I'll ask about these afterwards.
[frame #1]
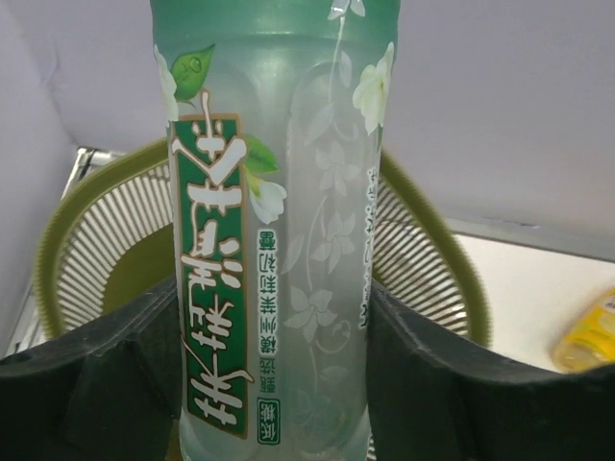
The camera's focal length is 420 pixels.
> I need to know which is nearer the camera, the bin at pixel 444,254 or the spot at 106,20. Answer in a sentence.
Of the bin at pixel 444,254 and the spot at 106,20, the lower depth value goes to the bin at pixel 444,254.
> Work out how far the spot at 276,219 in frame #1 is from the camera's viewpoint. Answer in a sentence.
The spot at 276,219 in frame #1 sits 3.9 inches from the camera.
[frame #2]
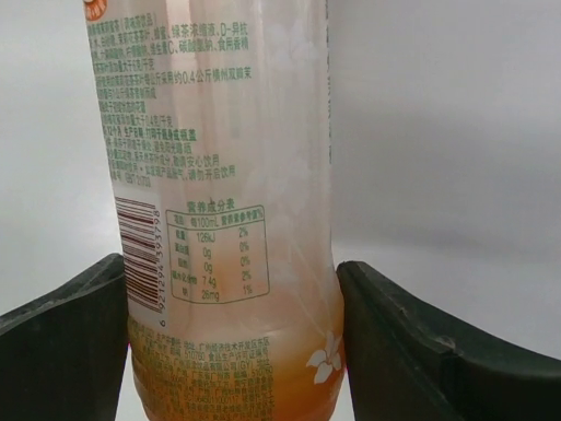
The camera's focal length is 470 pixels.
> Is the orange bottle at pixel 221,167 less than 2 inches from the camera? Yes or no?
No.
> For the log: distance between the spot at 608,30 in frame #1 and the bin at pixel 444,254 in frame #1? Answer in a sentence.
Measured point to point, the spot at 608,30 in frame #1 and the bin at pixel 444,254 in frame #1 are 10.9 inches apart.
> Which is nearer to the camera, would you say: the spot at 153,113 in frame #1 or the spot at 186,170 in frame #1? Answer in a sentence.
Of the two, the spot at 153,113 in frame #1 and the spot at 186,170 in frame #1, the one nearest the camera is the spot at 186,170 in frame #1.
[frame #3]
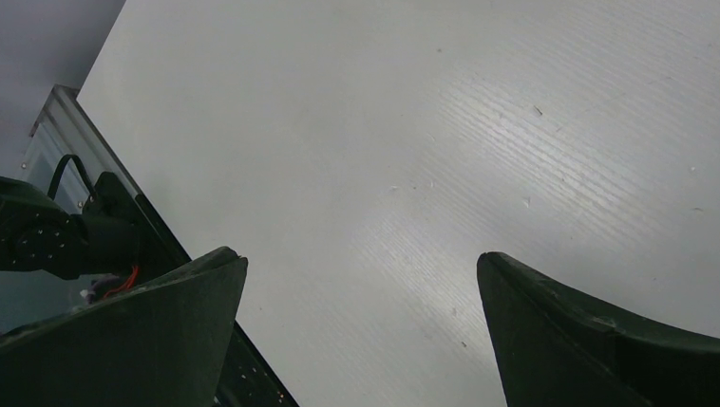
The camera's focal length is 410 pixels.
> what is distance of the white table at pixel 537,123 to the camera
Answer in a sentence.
Relative to the camera, the white table at pixel 537,123 sits at a depth of 10.9 inches.
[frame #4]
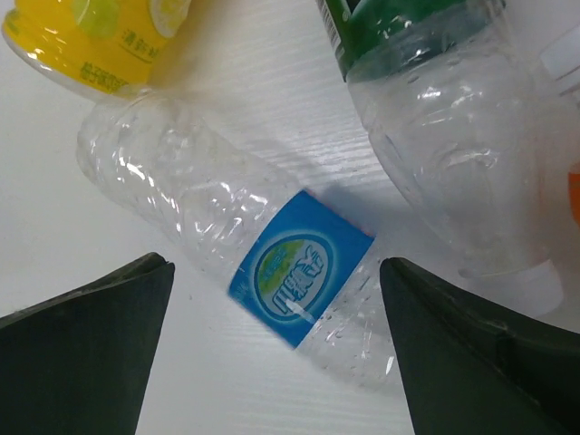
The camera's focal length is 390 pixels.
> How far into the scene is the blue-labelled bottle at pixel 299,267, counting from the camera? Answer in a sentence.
The scene depth at the blue-labelled bottle at pixel 299,267 is 6.0 inches.
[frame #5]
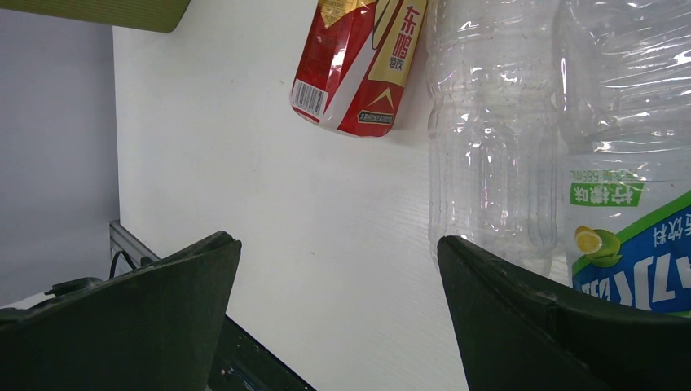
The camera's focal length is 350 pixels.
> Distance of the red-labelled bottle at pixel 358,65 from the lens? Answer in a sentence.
The red-labelled bottle at pixel 358,65 sits 8.2 inches from the camera.
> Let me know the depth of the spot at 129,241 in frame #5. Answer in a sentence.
The spot at 129,241 in frame #5 is at a depth of 27.4 inches.
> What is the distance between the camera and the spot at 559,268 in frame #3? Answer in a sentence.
Along the camera's viewing axis, the spot at 559,268 in frame #3 is 10.3 inches out.
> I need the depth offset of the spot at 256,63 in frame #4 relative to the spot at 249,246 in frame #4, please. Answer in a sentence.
How much farther the spot at 256,63 in frame #4 is than the spot at 249,246 in frame #4 from the camera: 1.7 inches.
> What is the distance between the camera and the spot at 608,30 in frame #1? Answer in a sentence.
From the lens, the spot at 608,30 in frame #1 is about 15.1 inches away.
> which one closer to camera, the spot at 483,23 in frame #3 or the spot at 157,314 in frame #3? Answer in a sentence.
From the camera's viewpoint, the closer of the spot at 483,23 in frame #3 and the spot at 157,314 in frame #3 is the spot at 157,314 in frame #3.
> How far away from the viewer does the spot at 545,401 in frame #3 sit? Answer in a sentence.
From where the picture was taken, the spot at 545,401 in frame #3 is about 3.8 inches away.
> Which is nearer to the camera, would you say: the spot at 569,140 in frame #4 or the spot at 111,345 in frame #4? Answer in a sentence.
Of the two, the spot at 569,140 in frame #4 and the spot at 111,345 in frame #4, the one nearest the camera is the spot at 111,345 in frame #4.
